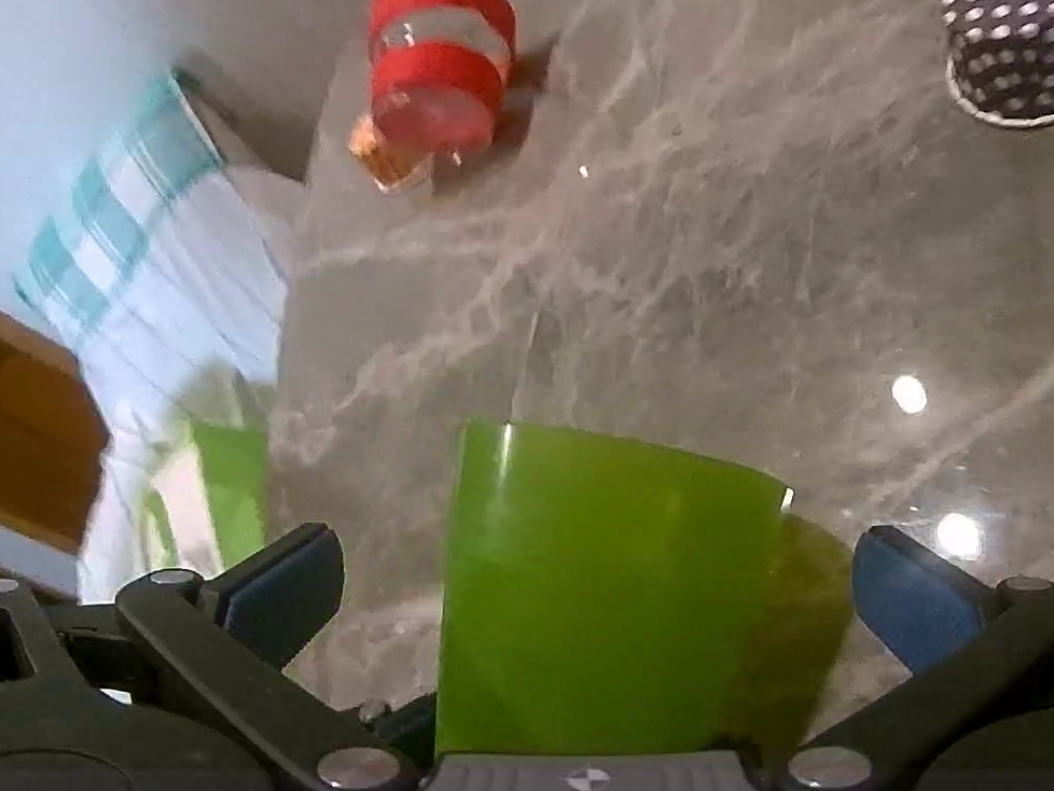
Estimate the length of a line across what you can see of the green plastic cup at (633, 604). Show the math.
True span ≈ 5.6 cm
Opposite edges: (446, 584), (757, 618)
Span in the image = √((757 − 446)² + (618 − 584)²) = 313 px
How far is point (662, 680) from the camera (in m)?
0.126
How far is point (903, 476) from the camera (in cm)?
17.6
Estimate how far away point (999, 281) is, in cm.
18.1
